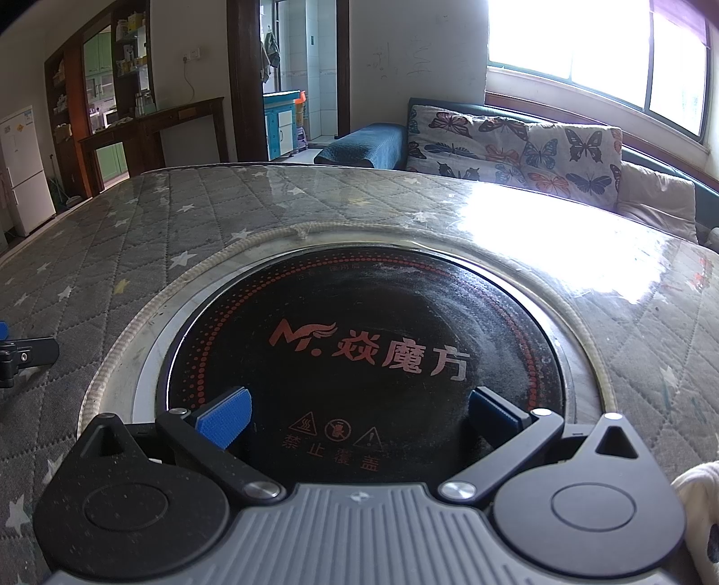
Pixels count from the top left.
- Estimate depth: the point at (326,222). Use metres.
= 0.295
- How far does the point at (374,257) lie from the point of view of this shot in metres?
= 0.255
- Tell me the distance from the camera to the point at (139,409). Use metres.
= 0.143
